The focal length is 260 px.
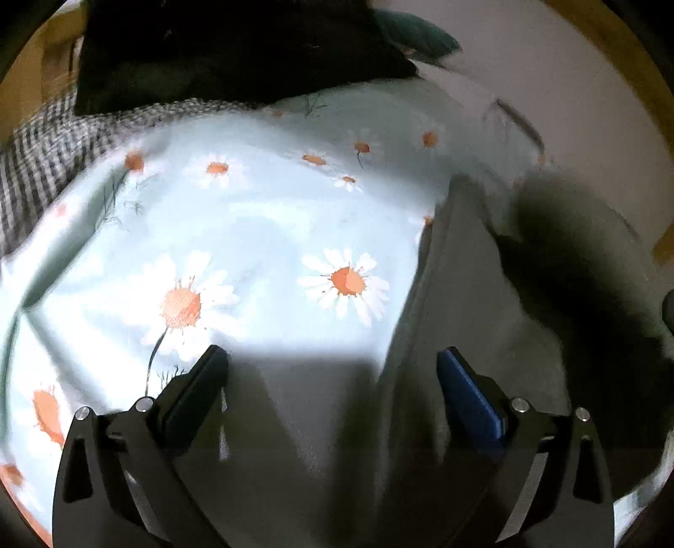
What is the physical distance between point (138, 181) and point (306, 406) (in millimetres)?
181

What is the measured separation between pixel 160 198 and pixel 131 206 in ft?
0.070

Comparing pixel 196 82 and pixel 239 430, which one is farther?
pixel 196 82

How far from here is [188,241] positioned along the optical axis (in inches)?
4.98

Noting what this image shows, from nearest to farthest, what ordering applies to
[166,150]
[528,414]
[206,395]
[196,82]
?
[528,414], [206,395], [166,150], [196,82]

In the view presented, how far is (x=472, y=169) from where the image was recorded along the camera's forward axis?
283 millimetres

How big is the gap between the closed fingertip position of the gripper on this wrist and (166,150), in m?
0.192

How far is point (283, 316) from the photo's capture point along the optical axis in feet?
0.403

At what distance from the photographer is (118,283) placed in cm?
10.1

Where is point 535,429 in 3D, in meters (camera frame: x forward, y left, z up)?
(0.054, -0.064, -0.047)

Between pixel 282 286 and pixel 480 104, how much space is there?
1.736ft

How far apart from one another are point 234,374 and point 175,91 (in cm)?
33.5

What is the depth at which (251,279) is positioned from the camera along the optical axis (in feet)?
0.417

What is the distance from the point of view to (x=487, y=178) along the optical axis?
28.5 cm

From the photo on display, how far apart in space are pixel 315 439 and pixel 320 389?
0.027 m

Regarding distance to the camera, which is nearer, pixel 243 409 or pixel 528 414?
pixel 528 414

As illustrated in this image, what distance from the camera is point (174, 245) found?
12.3 centimetres

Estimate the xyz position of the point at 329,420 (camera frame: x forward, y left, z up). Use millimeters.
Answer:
(118, 3, -70)

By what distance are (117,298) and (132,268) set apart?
0.019 meters

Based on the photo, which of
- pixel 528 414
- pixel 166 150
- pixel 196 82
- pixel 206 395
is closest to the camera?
pixel 528 414

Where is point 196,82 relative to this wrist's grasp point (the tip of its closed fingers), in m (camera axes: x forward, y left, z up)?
(0.089, 0.176, 0.286)

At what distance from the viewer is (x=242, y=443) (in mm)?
102

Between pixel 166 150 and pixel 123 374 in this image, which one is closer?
pixel 123 374

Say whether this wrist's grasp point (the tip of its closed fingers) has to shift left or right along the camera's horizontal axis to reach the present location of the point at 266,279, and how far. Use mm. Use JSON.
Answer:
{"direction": "left", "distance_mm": 35}

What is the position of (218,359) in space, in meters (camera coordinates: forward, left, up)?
(0.105, 0.053, -0.035)

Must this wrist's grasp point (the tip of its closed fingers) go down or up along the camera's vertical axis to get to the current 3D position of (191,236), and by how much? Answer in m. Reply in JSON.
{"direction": "up", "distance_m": 0.060}

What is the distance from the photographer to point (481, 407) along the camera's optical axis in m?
0.072
